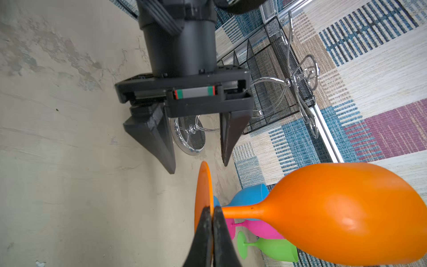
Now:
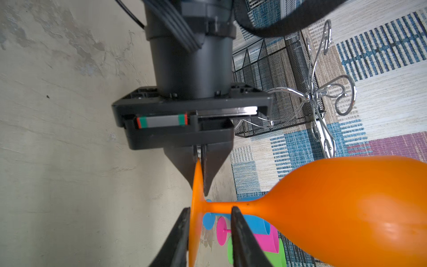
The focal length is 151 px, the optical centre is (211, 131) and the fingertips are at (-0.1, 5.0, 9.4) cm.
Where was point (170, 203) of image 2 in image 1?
[174, 199]
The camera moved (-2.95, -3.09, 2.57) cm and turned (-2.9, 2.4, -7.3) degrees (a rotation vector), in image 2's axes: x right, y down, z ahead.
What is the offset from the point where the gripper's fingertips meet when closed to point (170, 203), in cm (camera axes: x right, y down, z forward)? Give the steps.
In image 1: (174, 199)
Lens distortion: small
Without the rotation = (174, 199) rotated by (2.9, -2.4, 7.3) degrees = (160, 185)
Shift in y = 185 − 203 = -18 px
Pixels from centre = 185 − 131 = 54 px
Depth = (focal length × move down − pixels from centre × move ahead) / shift = (151 × (-3.09) − 54 × 2.57) / (-18) = (-466.59 − 138.78) / (-18) = -605.37 / (-18) = 33.6 cm
Right of the camera ≈ -9.0 cm
Down from the camera ≈ 15.1 cm
Offset = (right, down, depth) − fingertips = (-9.0, 15.1, 33.6) − (-0.1, 5.0, 9.4) = (-8.9, 10.1, 24.2) cm
Between the fingers? no
